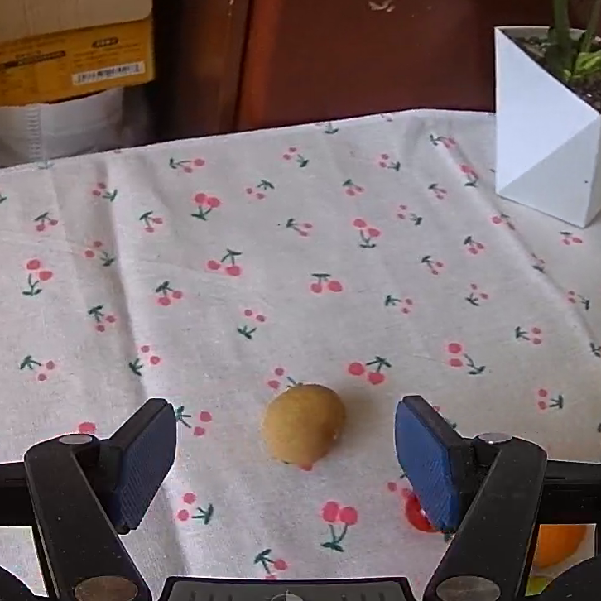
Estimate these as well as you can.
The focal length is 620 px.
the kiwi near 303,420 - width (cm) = 2.6
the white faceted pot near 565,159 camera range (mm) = 287
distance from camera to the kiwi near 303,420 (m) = 0.198
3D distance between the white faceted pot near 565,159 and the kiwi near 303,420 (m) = 0.192
